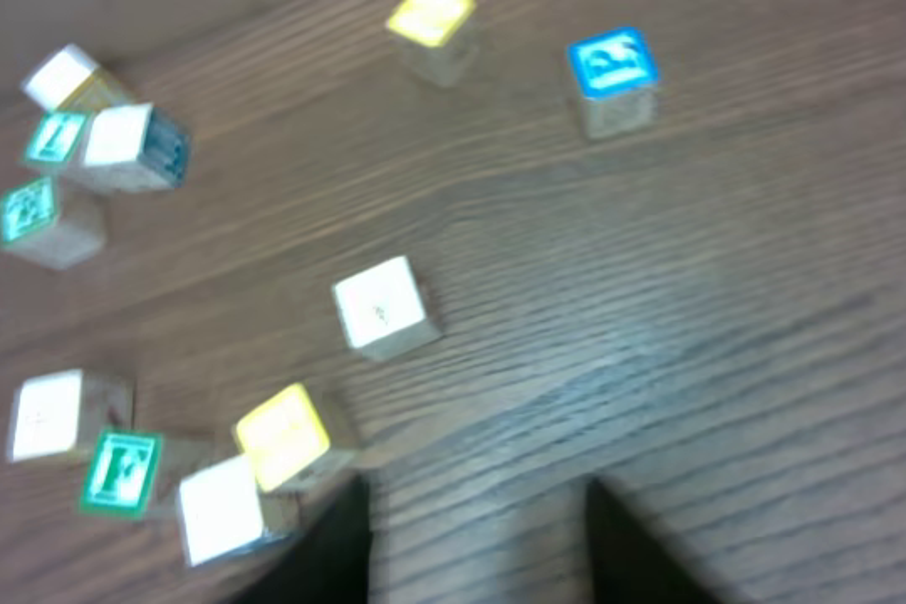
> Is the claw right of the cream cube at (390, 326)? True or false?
True.
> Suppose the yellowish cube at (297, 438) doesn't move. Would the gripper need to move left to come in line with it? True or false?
True.
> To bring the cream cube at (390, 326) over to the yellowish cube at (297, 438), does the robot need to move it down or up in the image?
down
